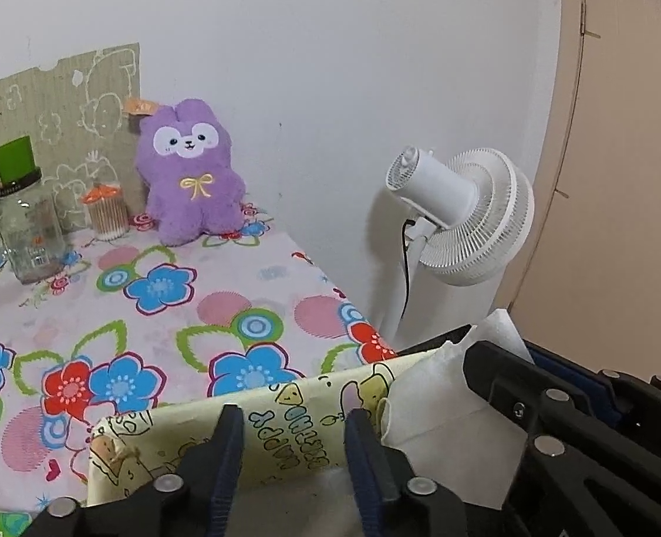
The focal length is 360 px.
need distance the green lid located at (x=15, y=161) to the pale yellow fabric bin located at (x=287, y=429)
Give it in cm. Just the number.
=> 42
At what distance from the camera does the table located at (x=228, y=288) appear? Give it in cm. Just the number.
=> 37
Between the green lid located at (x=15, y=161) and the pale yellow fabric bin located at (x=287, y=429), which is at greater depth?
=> green lid
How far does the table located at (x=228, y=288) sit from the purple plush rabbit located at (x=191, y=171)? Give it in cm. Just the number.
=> 17
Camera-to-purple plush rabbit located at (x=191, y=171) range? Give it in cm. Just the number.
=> 43
